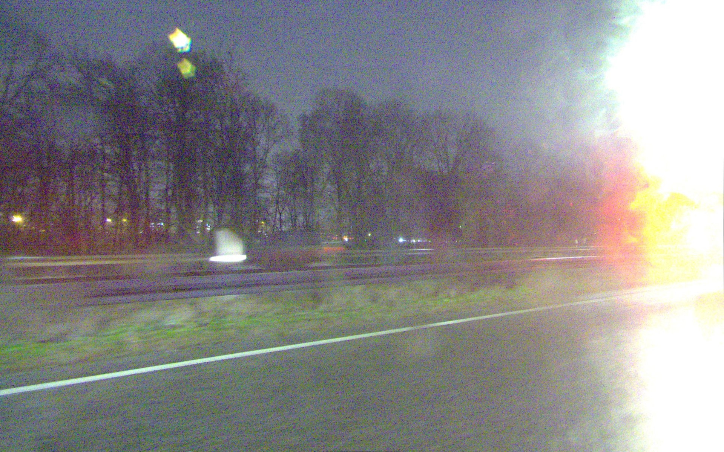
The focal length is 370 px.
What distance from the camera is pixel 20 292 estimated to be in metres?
4.44

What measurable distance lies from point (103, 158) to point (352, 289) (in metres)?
35.7

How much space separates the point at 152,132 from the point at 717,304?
2887 centimetres

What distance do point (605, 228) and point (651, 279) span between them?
34266 millimetres

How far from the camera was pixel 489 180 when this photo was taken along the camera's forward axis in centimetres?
2610

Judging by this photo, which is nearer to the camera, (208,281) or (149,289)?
(149,289)

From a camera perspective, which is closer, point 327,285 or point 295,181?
point 327,285

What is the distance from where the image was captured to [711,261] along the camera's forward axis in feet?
29.6

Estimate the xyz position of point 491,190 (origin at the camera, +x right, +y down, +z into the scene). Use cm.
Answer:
(883, -258, 2585)

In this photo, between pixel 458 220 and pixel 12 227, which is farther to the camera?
pixel 458 220

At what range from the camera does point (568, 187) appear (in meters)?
56.7

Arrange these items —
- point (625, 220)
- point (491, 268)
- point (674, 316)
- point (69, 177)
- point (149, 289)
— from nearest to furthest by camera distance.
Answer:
point (149, 289), point (674, 316), point (491, 268), point (625, 220), point (69, 177)

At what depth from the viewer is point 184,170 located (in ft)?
80.1

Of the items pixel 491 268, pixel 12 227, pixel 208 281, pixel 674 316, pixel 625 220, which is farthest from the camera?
pixel 625 220

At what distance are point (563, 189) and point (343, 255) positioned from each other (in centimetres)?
5328

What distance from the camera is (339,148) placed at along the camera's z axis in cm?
2511

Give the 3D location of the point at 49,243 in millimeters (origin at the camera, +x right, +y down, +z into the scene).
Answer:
(-12830, 556, 15110)

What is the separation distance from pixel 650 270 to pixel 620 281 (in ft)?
11.5

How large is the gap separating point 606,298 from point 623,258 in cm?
514

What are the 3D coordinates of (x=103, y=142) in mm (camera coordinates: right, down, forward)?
(-23414, -7376, 33230)

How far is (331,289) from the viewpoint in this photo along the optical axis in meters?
7.07

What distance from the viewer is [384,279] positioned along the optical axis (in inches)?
285

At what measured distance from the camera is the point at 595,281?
9.83m
